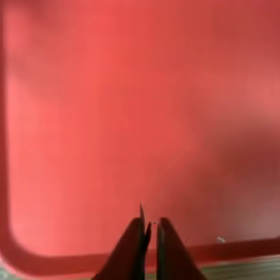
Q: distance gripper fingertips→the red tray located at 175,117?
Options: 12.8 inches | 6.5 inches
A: 6.5 inches
